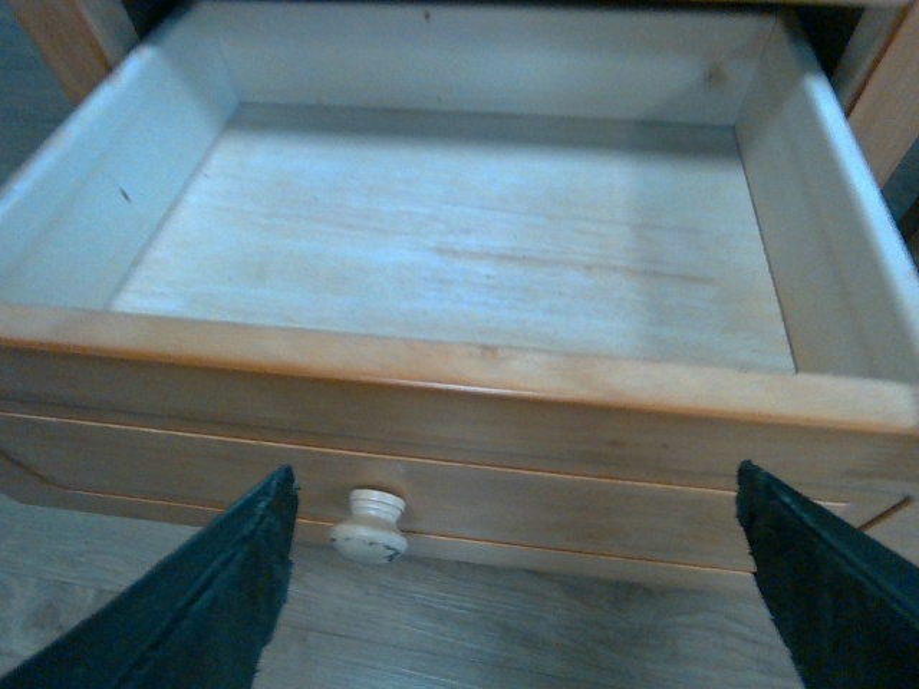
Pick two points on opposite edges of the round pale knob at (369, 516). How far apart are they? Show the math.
Physical span ≈ 2.3 cm
Endpoints: (369, 490), (369, 563)
Span in the image = 563 - 490 = 73 px
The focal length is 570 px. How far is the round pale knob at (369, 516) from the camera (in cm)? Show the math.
Distance from the camera = focal length * physical span / span in the image = 570 * 2.3 / 73 = 18.0 cm
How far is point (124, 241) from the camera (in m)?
0.29
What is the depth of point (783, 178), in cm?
28.3
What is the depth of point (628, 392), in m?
0.13
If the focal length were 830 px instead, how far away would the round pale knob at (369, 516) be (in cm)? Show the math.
Distance from the camera = focal length * physical span / span in the image = 830 * 2.3 / 73 = 26.2 cm
